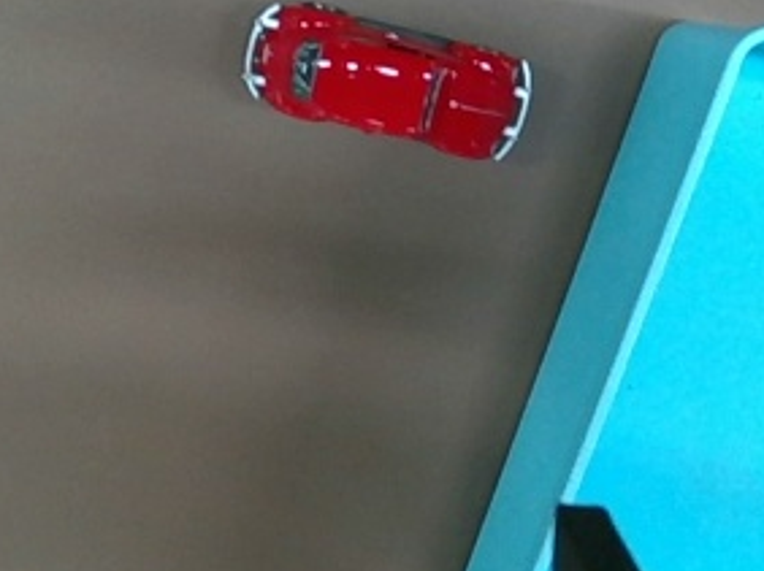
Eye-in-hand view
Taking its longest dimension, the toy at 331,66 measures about 5 inches.
